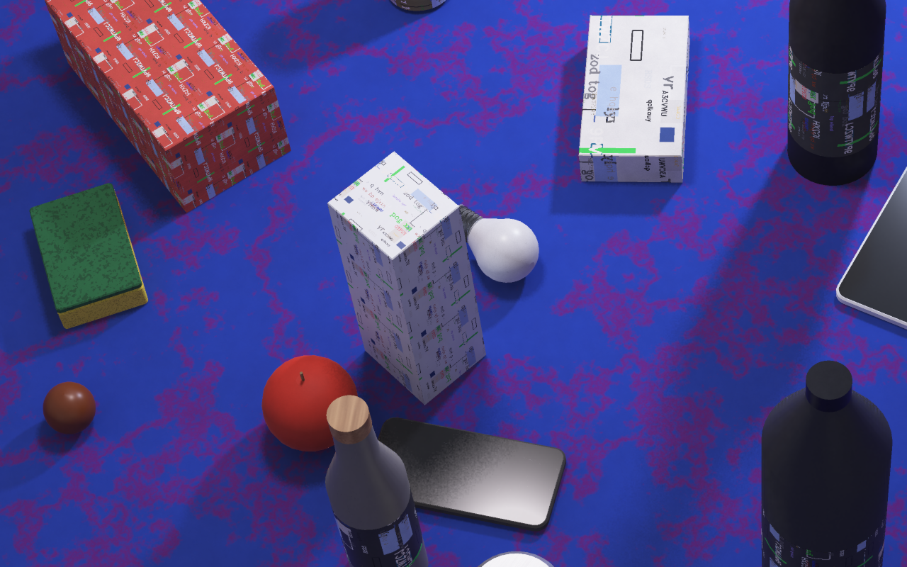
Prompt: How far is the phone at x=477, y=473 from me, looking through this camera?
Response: 1.90 metres

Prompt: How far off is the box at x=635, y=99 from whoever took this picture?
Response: 2.06 metres

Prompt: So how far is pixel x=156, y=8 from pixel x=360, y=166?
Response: 0.23 metres

